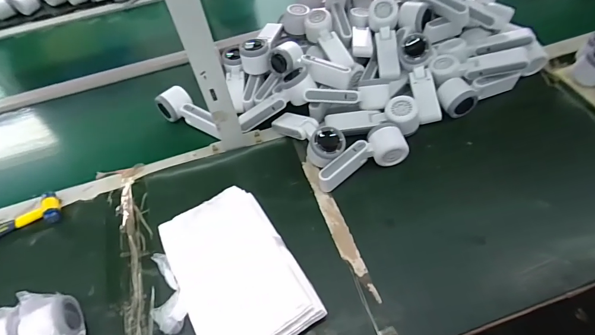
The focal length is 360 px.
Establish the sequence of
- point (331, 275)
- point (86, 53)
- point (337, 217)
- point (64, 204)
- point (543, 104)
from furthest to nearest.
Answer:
point (86, 53) → point (543, 104) → point (64, 204) → point (337, 217) → point (331, 275)

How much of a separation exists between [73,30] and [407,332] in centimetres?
170.8

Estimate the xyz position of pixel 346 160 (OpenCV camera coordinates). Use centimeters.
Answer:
(8.0, -1.2, 58.0)

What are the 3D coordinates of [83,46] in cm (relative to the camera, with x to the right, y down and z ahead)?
(-95.0, -53.9, 158.0)

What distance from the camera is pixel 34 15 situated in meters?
1.046

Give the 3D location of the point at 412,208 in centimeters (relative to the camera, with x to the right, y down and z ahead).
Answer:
(22.3, 8.0, 69.0)

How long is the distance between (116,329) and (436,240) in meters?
0.534

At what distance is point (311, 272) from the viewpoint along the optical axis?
1.697 feet

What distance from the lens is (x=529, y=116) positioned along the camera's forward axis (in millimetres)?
735

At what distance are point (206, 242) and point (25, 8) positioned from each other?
1.020 m

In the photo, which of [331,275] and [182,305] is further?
[331,275]

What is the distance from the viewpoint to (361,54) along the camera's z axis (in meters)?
0.722

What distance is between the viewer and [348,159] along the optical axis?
0.583 meters

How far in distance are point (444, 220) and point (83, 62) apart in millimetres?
1688

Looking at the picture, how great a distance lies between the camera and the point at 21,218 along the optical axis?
598 mm

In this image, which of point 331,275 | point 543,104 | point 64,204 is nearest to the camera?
point 331,275

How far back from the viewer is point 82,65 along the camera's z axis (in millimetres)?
1626

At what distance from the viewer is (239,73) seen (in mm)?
757

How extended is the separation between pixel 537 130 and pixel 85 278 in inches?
33.72

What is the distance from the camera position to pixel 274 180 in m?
0.623

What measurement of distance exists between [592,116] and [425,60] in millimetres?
308

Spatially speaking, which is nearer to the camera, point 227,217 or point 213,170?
point 227,217

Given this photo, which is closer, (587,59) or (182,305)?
(182,305)
